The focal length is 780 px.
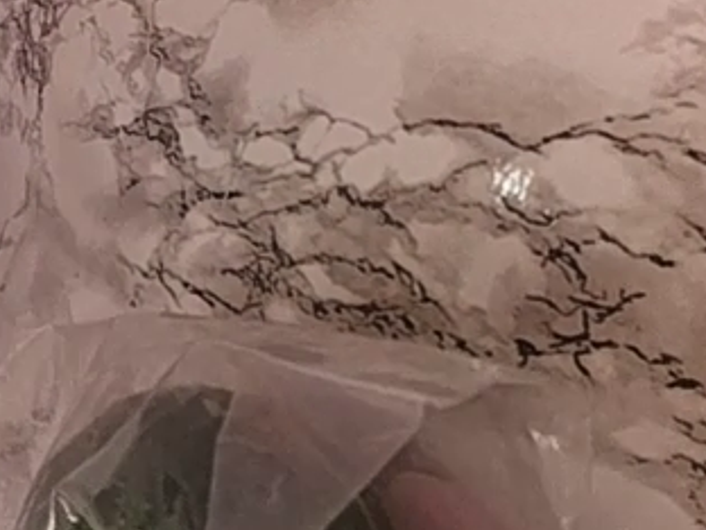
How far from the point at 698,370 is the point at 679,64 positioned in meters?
0.058

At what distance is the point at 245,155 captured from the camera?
0.213 m

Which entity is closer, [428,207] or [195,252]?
[428,207]

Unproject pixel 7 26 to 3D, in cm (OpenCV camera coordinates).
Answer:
(-19.6, -13.5, 40.0)

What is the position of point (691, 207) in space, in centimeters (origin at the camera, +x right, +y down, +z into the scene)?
(5.9, -1.0, 12.8)

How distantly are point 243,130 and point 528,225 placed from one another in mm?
100

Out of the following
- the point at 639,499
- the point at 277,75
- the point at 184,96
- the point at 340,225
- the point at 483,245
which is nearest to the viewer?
the point at 639,499

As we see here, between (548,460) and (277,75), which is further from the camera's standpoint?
(277,75)

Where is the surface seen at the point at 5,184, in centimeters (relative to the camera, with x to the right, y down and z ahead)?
(-15.7, -3.6, 32.9)

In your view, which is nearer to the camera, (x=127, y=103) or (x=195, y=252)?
(x=195, y=252)

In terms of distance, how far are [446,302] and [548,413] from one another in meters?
0.033

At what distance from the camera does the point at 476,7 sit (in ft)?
0.570

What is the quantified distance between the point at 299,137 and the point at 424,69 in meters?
0.040

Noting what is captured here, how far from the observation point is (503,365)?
144 mm

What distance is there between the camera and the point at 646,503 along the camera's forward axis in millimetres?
118

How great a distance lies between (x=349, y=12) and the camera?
0.666 ft

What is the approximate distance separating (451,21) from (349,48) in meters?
0.032

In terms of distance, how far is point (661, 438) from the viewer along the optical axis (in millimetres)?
120

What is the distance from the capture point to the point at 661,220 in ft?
0.428

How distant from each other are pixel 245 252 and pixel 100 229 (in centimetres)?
8.0

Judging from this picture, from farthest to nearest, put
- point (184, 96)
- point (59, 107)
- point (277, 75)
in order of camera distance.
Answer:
point (59, 107)
point (184, 96)
point (277, 75)

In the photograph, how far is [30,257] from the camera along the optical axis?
0.941 feet

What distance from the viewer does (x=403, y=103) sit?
0.180 metres
